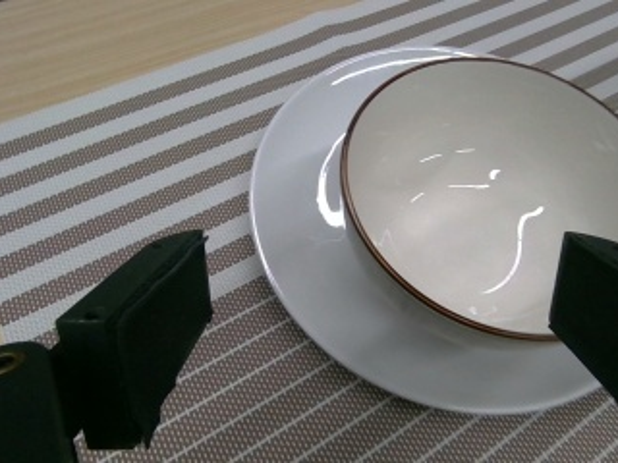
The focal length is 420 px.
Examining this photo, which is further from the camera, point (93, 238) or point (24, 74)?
point (24, 74)

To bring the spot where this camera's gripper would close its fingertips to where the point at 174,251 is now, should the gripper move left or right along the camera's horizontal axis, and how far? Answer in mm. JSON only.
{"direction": "left", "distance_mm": 45}

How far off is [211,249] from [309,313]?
6.2 centimetres

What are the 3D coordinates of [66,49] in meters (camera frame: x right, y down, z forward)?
(-0.150, -0.113, 0.272)

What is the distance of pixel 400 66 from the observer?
238 millimetres

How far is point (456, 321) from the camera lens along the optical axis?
0.12 metres

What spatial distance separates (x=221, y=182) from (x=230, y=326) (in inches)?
3.04

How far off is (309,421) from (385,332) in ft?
0.15

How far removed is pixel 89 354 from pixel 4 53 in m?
0.28

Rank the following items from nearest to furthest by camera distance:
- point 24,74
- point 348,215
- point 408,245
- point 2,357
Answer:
point 2,357 → point 348,215 → point 408,245 → point 24,74

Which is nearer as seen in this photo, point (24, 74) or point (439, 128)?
point (439, 128)

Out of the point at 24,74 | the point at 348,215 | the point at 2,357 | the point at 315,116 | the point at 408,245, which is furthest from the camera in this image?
the point at 24,74

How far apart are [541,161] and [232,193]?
0.15m

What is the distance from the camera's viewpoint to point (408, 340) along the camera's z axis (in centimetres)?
17.6

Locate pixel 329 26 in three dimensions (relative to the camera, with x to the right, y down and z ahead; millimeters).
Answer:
(14, -138, 280)

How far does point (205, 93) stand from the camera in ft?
0.83

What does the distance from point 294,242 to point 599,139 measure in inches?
5.31

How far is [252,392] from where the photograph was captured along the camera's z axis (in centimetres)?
17.6

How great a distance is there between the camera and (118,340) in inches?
2.56

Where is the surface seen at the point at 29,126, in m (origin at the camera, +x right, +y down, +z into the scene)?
(-0.153, -0.058, 0.243)

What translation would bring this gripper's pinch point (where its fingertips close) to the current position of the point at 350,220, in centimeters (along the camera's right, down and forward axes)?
(-0.6, -1.1, 2.2)

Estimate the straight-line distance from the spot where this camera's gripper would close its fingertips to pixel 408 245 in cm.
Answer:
8.6

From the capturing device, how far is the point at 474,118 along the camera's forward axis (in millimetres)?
177

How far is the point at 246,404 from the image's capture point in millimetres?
174

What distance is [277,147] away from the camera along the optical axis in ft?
0.70

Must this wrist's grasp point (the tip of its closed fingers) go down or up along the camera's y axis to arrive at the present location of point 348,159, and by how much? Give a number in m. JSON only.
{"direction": "up", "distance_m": 0.034}
